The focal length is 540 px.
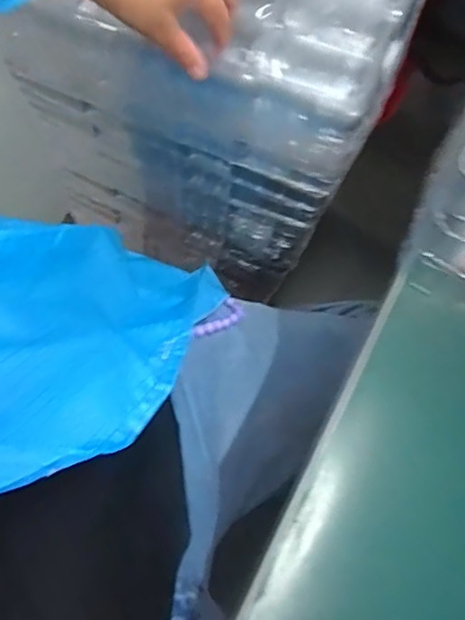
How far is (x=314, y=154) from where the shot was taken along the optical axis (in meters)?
0.509

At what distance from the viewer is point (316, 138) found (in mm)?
477

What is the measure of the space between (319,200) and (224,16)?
232mm

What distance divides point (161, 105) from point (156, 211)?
0.319m

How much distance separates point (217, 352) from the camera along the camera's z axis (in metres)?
0.503

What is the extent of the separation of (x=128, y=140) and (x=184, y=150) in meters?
0.088

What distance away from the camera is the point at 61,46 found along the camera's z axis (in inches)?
20.31

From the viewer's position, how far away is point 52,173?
2.685 ft

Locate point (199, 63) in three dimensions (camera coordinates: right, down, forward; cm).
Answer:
(-2.8, -20.9, 43.3)

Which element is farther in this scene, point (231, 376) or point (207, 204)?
point (207, 204)

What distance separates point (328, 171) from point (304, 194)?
57 millimetres

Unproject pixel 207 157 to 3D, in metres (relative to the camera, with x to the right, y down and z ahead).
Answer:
(-0.030, -0.176, 0.600)

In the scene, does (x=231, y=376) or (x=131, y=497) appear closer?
(x=131, y=497)

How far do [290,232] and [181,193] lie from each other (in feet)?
0.508

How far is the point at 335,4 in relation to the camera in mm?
482

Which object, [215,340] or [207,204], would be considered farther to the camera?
[207,204]

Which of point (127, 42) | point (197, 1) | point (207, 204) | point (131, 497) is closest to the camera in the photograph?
point (131, 497)

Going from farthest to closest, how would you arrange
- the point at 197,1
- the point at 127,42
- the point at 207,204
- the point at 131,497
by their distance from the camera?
the point at 207,204 → the point at 127,42 → the point at 197,1 → the point at 131,497

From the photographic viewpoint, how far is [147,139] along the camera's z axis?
619 millimetres

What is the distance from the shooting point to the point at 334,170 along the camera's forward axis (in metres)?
0.534

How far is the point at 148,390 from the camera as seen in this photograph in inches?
10.93

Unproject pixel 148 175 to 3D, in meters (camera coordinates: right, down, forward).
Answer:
(-0.116, -0.188, 0.723)

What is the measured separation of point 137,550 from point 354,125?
1.164 feet
